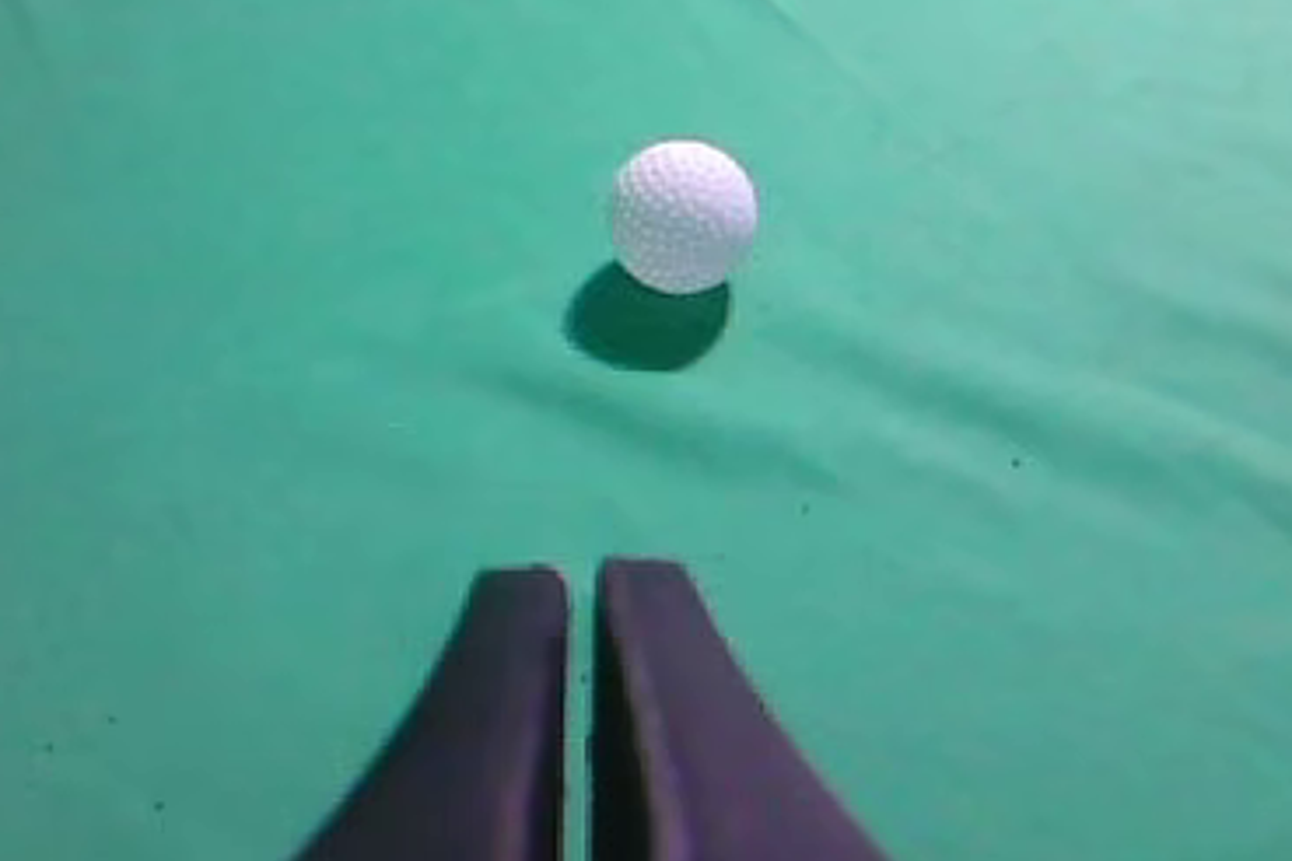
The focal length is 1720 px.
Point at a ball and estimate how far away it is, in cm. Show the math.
Pixel: (684, 204)
Endpoints: (684, 141), (684, 292)
Size in the image = 292 - 141 = 151 px
True size ≈ 3.9 cm
Depth = focal length × true size / size in the image = 1720 × 3.9 / 151 = 44.4 cm
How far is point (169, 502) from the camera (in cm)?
41.3
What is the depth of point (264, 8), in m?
0.574
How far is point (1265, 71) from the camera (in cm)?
53.5
